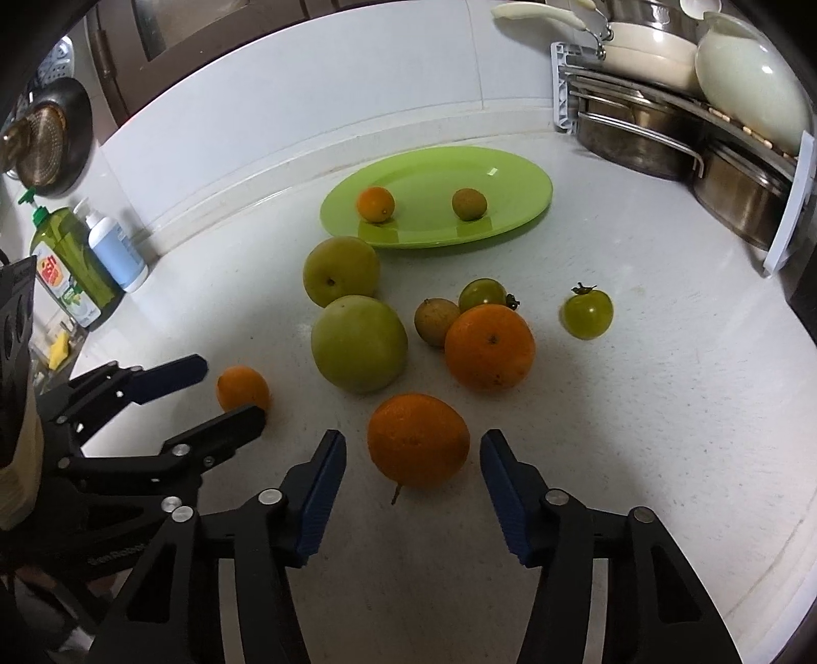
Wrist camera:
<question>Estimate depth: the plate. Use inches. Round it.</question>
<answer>12</answer>
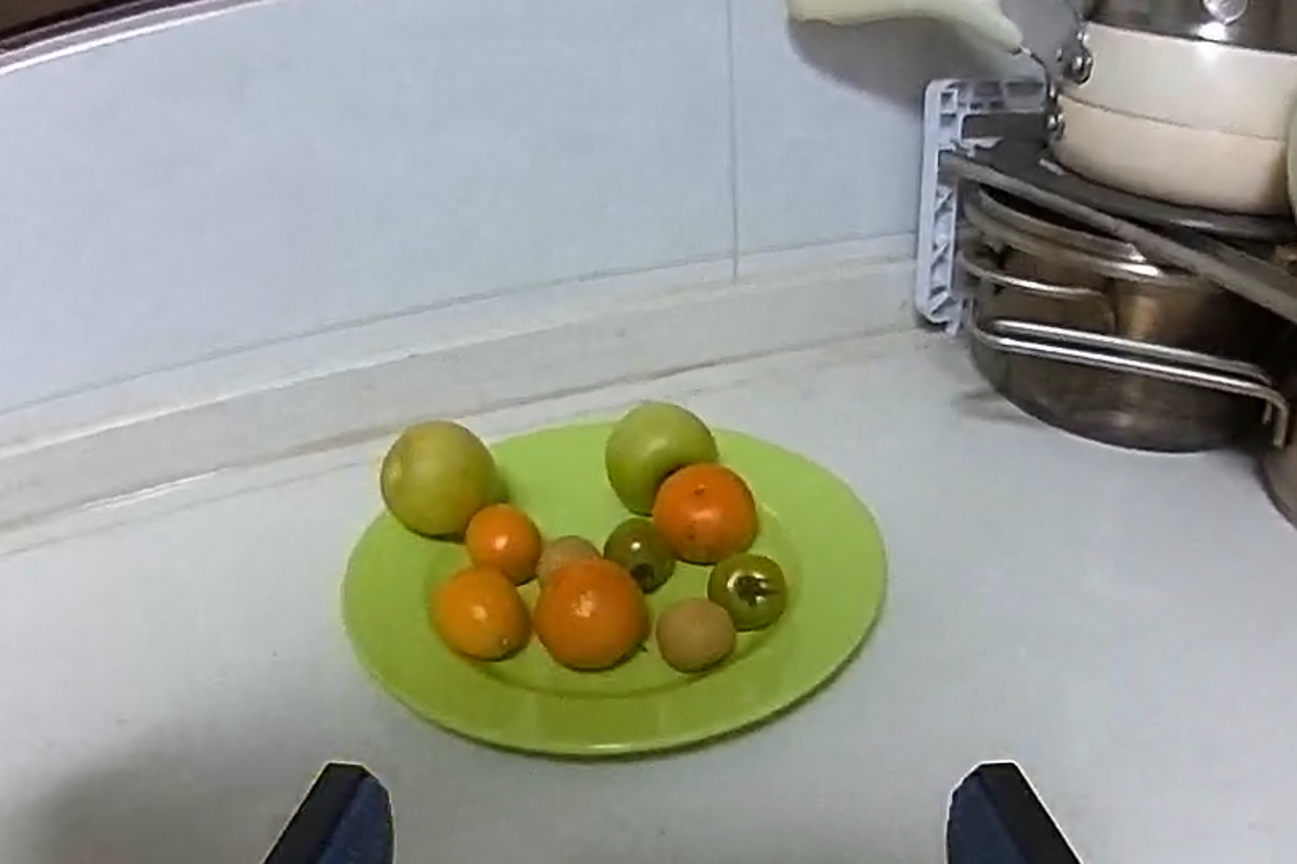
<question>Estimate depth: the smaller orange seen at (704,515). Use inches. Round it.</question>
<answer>16</answer>
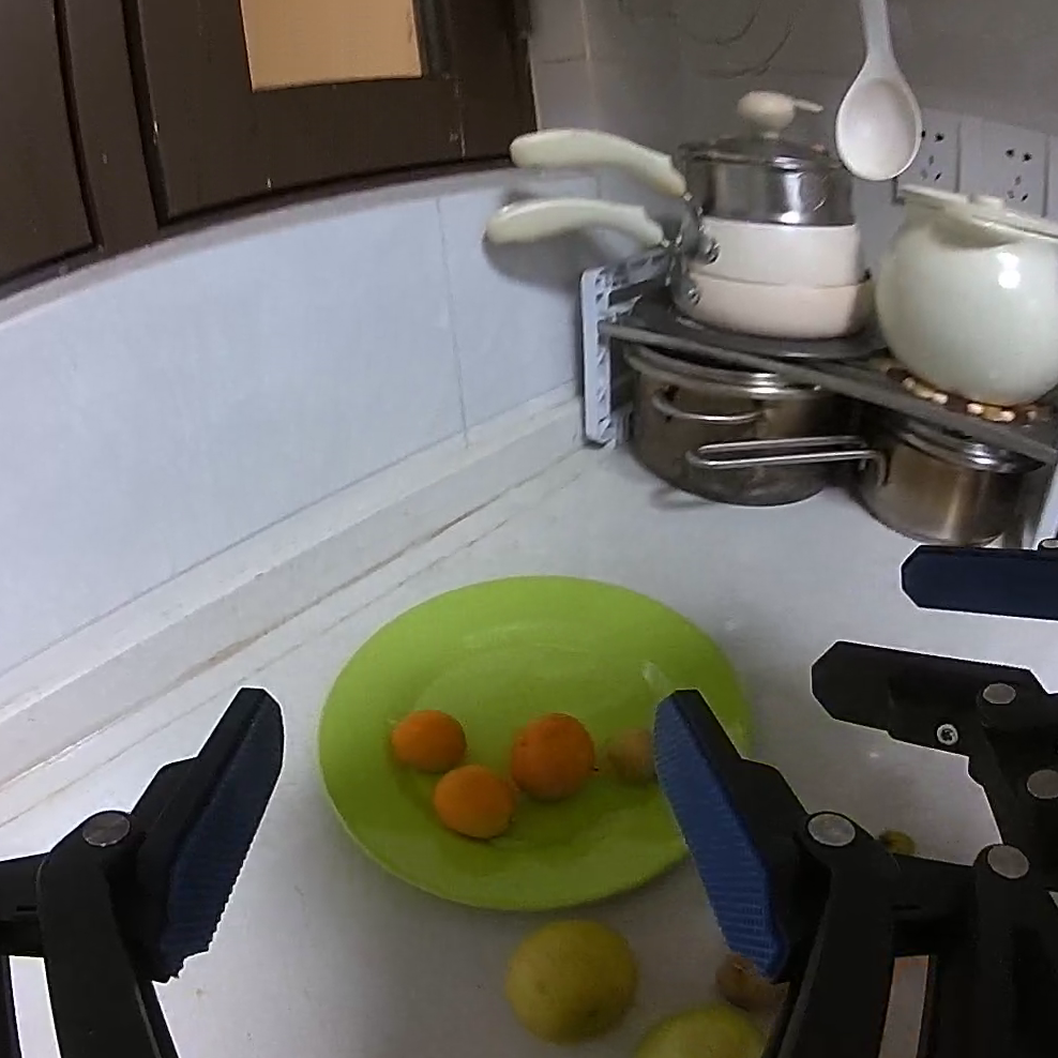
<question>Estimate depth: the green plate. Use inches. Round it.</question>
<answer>15</answer>
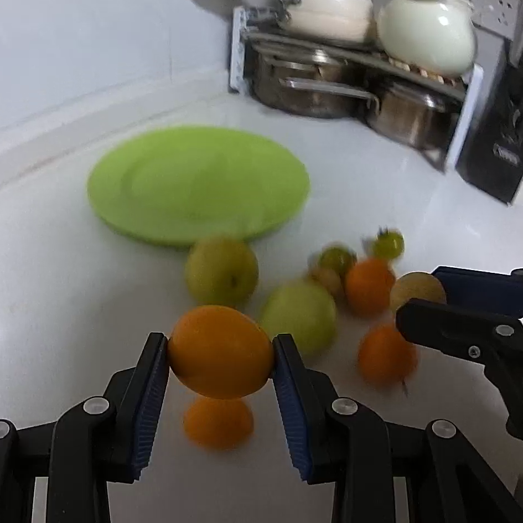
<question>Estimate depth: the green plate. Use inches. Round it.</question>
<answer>13</answer>
